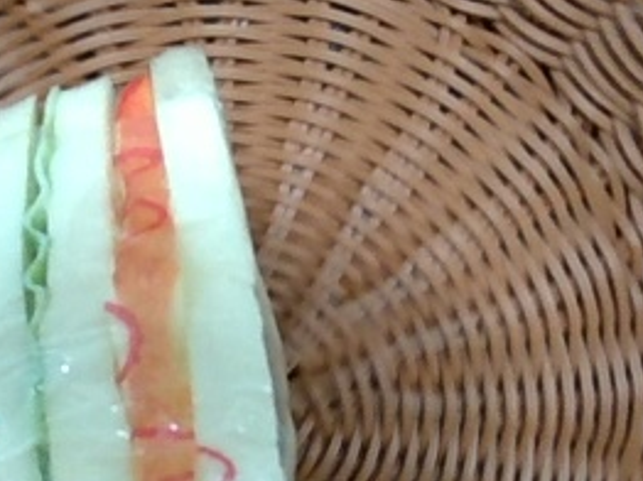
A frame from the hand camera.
Query: Is the spot at pixel (506,136) less than 20 cm out from the lens? (yes/no)
Result: No
Query: Estimate how far from the lens the spot at pixel (111,457) is. No need to be exact.
Result: 13 cm
Query: For my depth test, please say which of the spot at pixel (570,469) and the spot at pixel (190,268) is the farther object.
Result: The spot at pixel (570,469)
Query: I'd like to know which is nearer the camera: the spot at pixel (96,317) or the spot at pixel (396,182).
Result: The spot at pixel (96,317)
